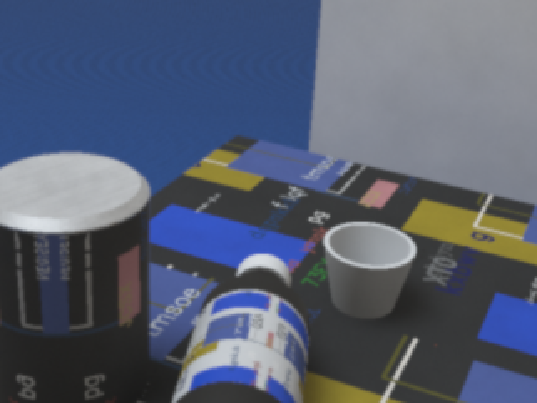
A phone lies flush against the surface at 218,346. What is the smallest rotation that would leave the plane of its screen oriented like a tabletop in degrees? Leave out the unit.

23

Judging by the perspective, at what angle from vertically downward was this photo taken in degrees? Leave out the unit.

63

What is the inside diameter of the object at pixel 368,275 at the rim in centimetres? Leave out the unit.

4.7

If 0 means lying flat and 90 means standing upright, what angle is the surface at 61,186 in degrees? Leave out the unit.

0

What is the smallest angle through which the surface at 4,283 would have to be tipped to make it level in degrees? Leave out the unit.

90

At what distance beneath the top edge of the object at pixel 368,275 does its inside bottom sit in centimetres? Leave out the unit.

3.6

